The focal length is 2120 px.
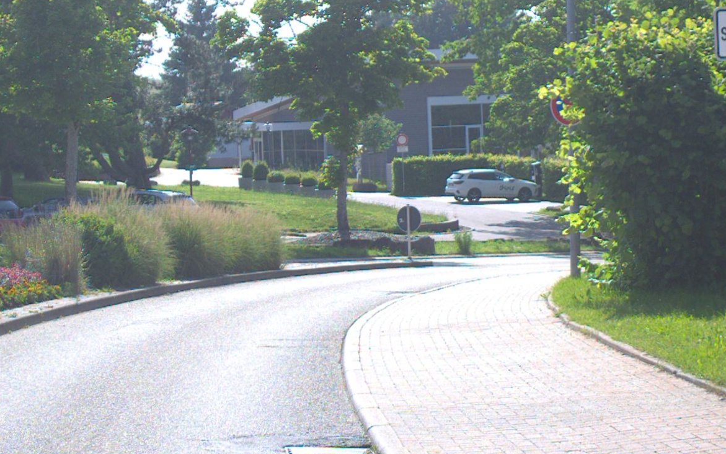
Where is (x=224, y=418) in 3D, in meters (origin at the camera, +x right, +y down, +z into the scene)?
(-0.90, 1.24, 13.82)

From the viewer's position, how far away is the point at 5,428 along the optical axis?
44.0 ft

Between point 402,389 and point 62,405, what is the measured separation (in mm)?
2525

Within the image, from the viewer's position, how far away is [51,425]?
13.5m

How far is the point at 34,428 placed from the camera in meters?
13.4

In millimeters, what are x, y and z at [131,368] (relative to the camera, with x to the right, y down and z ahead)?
(-1944, 1182, 17760)

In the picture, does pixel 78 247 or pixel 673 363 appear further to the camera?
pixel 78 247

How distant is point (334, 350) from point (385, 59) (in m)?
40.9

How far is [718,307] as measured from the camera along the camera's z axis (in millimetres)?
20568

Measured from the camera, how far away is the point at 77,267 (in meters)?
27.9

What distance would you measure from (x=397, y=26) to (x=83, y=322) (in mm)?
35237

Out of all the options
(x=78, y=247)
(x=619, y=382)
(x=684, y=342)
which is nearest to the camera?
(x=619, y=382)

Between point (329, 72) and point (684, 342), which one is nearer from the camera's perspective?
point (684, 342)

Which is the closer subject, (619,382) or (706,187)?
(619,382)

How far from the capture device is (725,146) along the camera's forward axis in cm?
2215

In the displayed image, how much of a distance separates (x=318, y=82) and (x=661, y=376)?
144 feet

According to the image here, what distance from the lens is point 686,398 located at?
44.2ft

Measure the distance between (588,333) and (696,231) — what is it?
3.07 metres

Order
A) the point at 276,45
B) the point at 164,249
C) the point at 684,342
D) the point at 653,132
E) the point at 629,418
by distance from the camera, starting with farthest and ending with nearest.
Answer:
the point at 276,45, the point at 164,249, the point at 653,132, the point at 684,342, the point at 629,418

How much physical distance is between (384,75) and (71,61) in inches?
635

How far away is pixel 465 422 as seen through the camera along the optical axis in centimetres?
1323

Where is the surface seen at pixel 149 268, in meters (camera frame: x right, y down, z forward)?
(-3.05, 0.59, 30.30)

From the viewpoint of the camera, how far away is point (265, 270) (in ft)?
121
